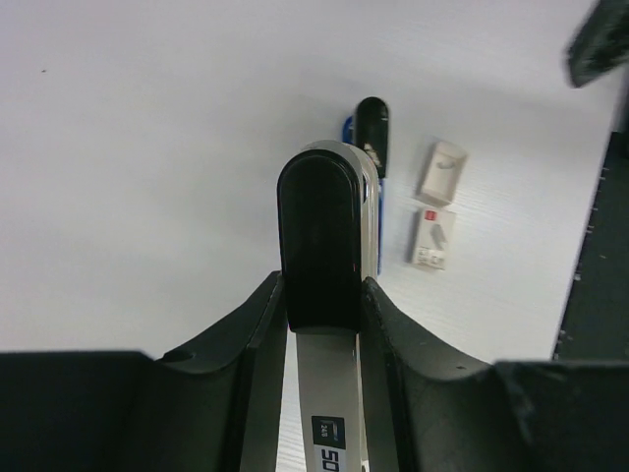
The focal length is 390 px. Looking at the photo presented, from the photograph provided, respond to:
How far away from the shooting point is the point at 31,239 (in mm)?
344

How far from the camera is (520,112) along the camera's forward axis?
373 millimetres

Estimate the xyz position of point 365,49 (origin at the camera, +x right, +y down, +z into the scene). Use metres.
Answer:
(0.044, -0.182, 0.371)

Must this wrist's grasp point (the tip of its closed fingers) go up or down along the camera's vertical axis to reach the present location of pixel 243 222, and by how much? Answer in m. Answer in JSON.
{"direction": "up", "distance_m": 0.032}

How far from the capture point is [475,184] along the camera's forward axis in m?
0.366

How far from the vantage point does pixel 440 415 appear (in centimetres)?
4.6

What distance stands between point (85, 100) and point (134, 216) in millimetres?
119

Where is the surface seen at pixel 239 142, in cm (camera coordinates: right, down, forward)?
(-7.5, -8.8, 35.9)

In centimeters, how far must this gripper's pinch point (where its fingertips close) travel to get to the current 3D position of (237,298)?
21.6

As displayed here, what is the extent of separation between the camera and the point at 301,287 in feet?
0.426

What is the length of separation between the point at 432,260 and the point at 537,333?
0.126 metres

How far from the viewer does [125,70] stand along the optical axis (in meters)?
0.359

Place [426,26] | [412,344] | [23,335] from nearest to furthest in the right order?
[412,344]
[23,335]
[426,26]

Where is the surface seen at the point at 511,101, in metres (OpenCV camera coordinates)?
(0.188, -0.132, 0.374)

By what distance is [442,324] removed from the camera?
1.165 ft

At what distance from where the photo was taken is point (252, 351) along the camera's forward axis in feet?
0.255

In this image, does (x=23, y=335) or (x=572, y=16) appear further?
(x=572, y=16)

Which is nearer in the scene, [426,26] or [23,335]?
[23,335]

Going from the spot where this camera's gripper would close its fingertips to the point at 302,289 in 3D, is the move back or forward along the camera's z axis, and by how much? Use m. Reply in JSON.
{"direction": "back", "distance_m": 0.019}

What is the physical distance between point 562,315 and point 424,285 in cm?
13.6

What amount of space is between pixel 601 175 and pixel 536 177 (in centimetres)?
6.7

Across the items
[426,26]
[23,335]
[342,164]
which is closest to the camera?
[342,164]

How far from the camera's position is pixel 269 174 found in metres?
0.358

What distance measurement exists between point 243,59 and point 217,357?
13.91 inches

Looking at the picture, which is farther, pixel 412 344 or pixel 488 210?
pixel 488 210

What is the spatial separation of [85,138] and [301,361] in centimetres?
32.8

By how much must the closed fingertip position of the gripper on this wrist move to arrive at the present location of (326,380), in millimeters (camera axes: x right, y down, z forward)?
(2, 34, -8)
